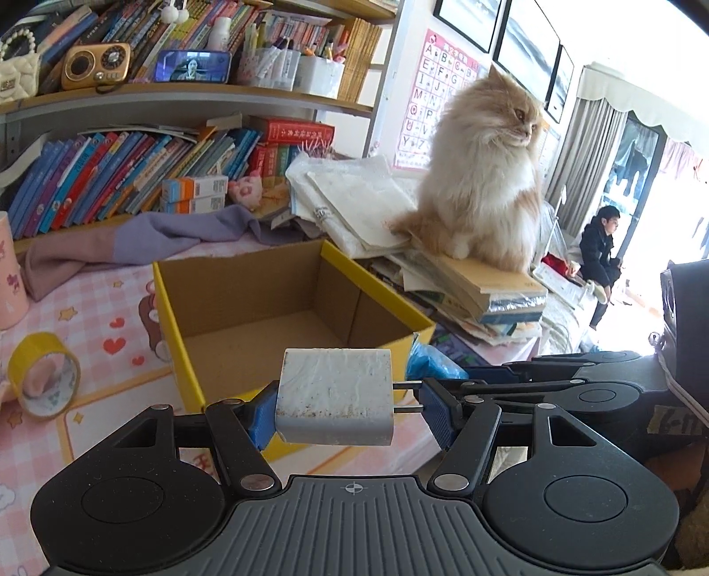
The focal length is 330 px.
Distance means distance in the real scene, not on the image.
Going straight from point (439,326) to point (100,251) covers 60.5 centimeters.
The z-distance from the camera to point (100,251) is 44.4 centimeters.
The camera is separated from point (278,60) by 52.6 centimeters.
